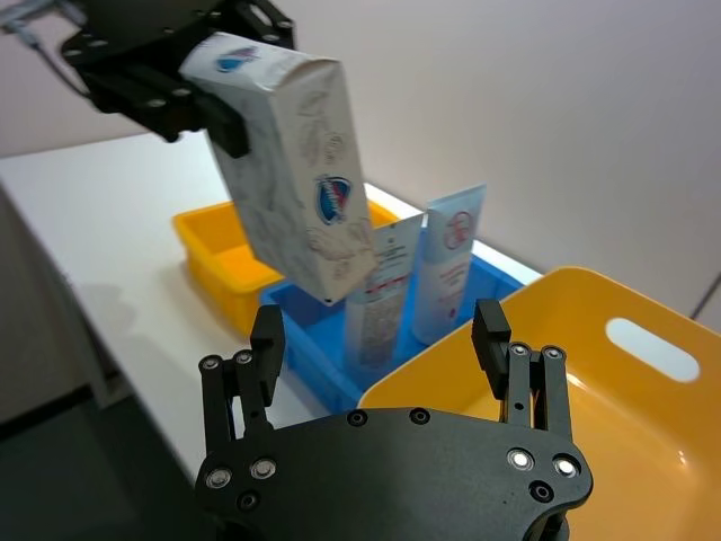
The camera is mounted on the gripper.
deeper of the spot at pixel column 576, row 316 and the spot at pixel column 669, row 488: spot at pixel column 576, row 316
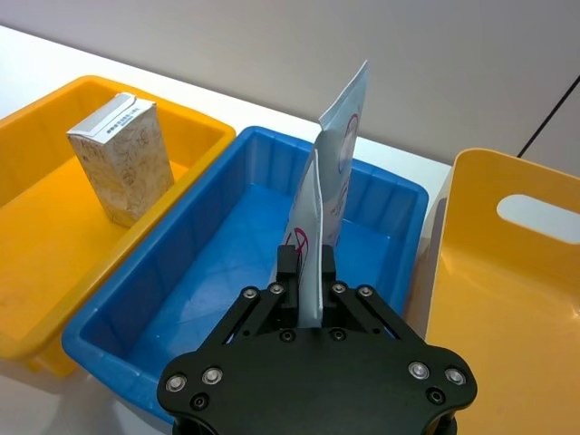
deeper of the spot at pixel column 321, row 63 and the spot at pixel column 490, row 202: spot at pixel column 321, row 63
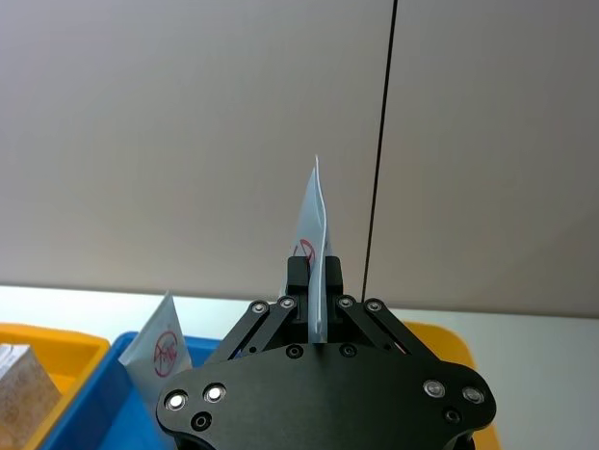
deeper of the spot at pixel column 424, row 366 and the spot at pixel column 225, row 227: spot at pixel column 225, row 227
